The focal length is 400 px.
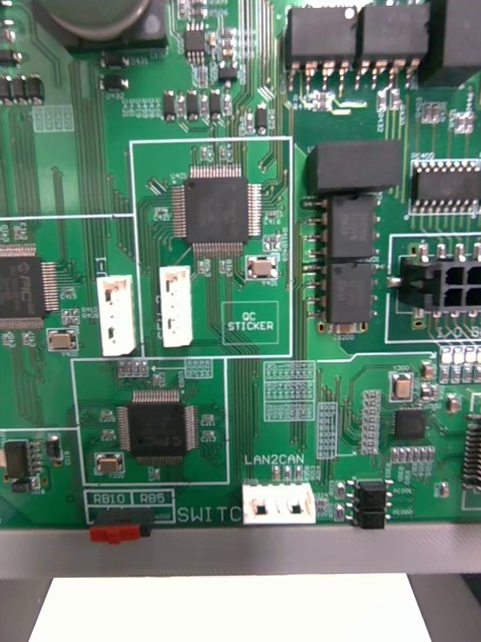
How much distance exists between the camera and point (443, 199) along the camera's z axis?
6.0 centimetres

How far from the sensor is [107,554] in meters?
0.07

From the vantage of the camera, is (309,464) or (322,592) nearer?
(309,464)

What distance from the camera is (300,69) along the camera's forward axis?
5.8 centimetres

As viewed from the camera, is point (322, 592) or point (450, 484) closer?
point (450, 484)

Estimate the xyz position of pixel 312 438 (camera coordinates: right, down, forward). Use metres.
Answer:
(0.013, 0.020, 0.069)

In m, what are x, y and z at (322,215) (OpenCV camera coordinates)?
(0.014, -0.017, 0.061)

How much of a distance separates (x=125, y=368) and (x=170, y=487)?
0.02 m

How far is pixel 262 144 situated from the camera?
0.06m

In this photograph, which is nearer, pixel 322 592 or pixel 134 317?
pixel 134 317

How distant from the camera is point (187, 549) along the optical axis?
0.240 ft

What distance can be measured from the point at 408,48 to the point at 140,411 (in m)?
0.07

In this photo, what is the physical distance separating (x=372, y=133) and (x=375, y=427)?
0.158 feet

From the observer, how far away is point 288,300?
6.4cm

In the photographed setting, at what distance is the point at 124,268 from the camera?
64 millimetres

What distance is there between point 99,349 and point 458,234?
6.1 centimetres

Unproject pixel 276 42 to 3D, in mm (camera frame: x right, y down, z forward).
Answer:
(6, -41, 58)

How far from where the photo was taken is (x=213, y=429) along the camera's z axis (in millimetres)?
69

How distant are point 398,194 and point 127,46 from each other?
0.05m

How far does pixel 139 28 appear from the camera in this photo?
0.06 metres
